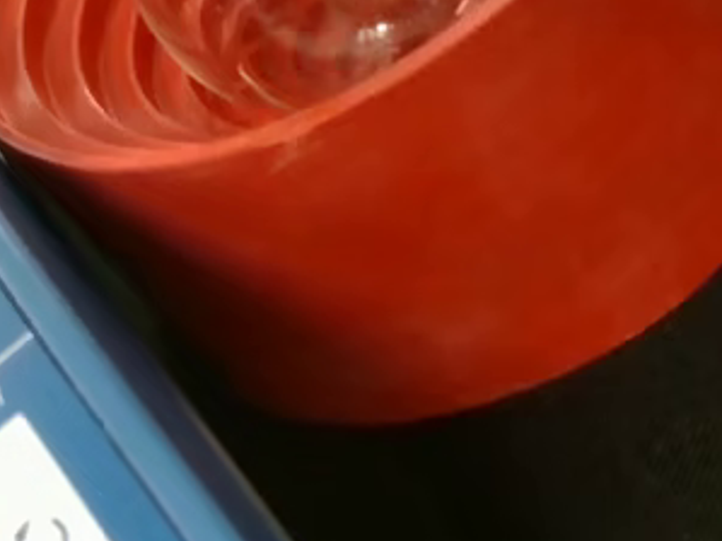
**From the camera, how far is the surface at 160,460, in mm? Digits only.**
118

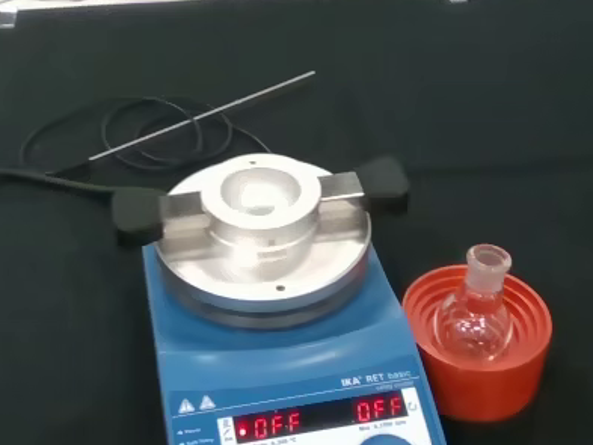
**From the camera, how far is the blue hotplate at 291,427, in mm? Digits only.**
533

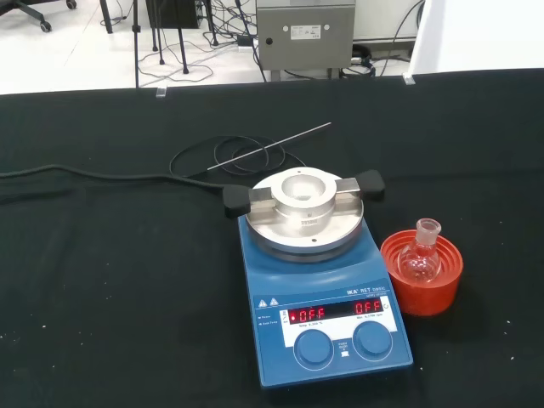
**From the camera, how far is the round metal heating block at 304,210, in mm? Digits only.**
579

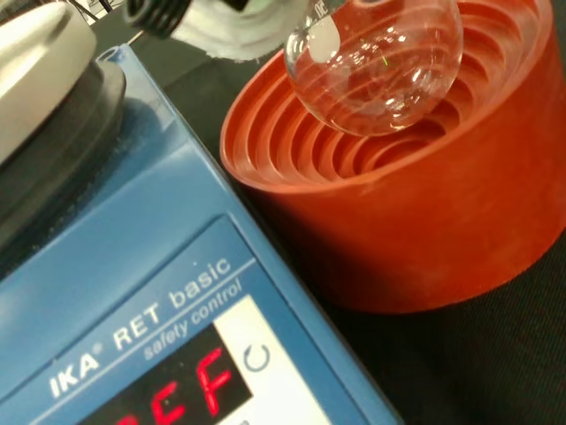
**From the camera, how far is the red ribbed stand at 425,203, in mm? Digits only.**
119

